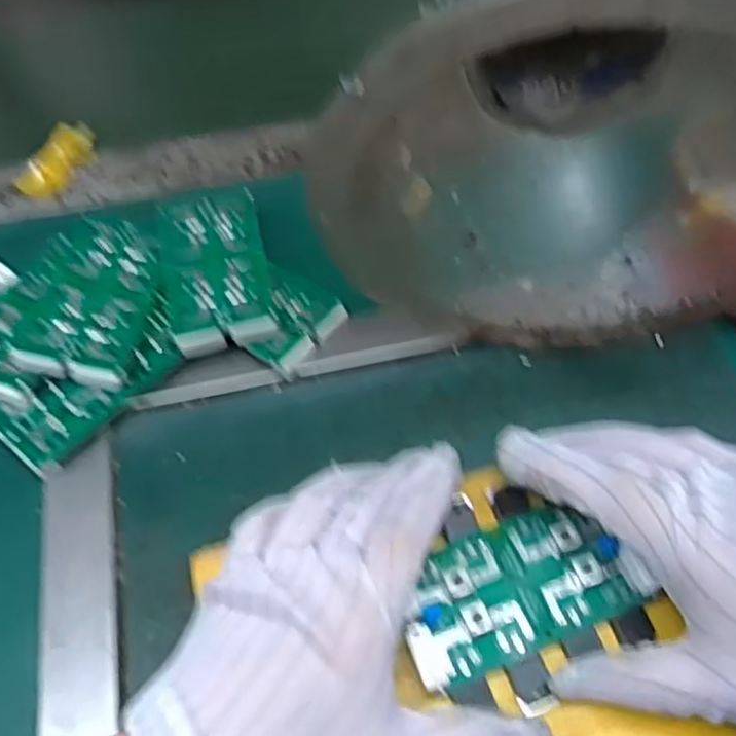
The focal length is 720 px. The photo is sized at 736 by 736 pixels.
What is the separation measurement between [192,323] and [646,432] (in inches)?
8.97

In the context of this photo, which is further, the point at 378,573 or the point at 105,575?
the point at 105,575

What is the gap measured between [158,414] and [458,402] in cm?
15.5

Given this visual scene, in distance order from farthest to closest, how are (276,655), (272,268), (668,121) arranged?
1. (272,268)
2. (668,121)
3. (276,655)

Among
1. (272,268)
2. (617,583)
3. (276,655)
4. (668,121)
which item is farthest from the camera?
(272,268)

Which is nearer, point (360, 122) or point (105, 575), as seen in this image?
point (360, 122)

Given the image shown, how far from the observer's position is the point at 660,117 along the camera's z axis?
34.3cm

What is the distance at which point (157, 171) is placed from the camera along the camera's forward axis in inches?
18.26

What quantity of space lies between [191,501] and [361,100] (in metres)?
0.21

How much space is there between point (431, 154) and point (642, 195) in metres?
0.11

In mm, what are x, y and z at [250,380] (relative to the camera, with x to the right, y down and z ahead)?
(-61, 7, 382)

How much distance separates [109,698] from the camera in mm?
298

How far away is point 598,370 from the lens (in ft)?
1.27

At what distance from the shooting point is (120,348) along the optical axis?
37.2 centimetres

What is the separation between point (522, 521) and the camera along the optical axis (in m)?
0.32

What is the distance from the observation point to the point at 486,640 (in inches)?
11.22

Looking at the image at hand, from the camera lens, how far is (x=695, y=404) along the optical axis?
365mm

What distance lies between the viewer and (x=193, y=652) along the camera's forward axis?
27.0 cm

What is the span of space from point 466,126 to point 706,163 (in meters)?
0.12

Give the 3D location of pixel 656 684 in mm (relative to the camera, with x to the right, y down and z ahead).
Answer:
(108, 117, 264)

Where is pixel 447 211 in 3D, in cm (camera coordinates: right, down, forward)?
(4.2, -8.0, 36.2)

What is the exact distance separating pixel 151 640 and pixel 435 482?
0.458 ft
